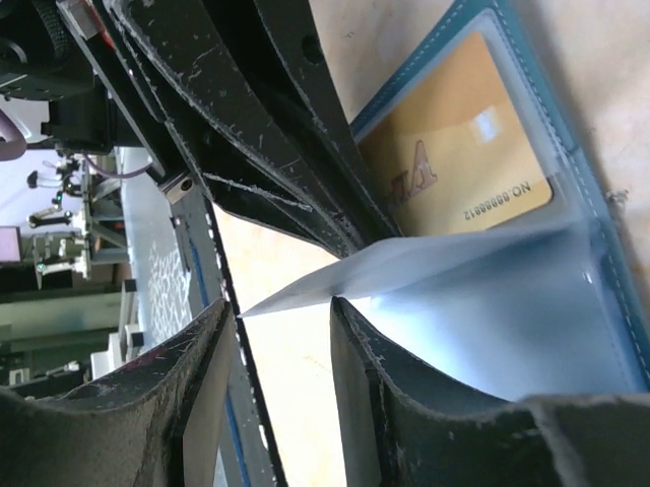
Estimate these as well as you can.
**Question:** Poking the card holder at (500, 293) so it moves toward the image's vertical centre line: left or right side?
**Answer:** right

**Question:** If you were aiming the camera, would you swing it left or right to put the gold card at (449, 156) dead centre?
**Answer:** right

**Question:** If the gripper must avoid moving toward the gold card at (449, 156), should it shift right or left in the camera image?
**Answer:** left

